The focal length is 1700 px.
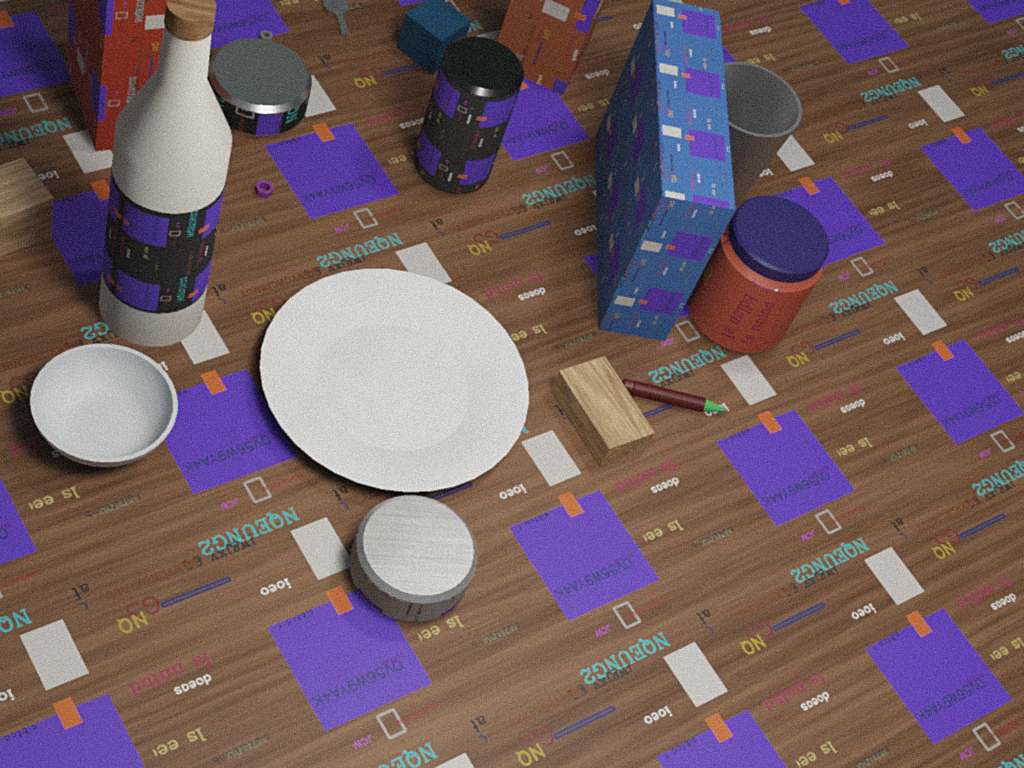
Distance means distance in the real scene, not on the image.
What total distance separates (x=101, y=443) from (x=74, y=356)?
0.212ft

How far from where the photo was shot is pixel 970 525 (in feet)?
4.403

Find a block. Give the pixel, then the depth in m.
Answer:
(431, 32), 1.456 m

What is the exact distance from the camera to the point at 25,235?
49.59 inches

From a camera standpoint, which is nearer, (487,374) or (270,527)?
(270,527)

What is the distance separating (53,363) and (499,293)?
36.2 cm

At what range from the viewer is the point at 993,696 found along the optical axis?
1.253 m

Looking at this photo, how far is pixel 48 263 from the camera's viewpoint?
126.7cm

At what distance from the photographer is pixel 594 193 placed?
1.452 meters

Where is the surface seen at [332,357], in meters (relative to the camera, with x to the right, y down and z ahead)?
(-0.135, -0.020, 1.277)

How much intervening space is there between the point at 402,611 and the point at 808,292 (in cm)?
42.5

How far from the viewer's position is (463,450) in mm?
1249

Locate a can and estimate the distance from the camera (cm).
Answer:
[260,86], 137.8 cm

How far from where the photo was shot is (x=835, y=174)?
1542mm

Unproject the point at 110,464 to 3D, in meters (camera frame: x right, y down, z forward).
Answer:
(-0.271, 0.054, 1.150)

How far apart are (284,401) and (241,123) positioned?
0.274 meters

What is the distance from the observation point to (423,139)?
1.384 meters

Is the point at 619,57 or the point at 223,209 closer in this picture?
the point at 223,209

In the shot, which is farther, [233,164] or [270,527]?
[233,164]
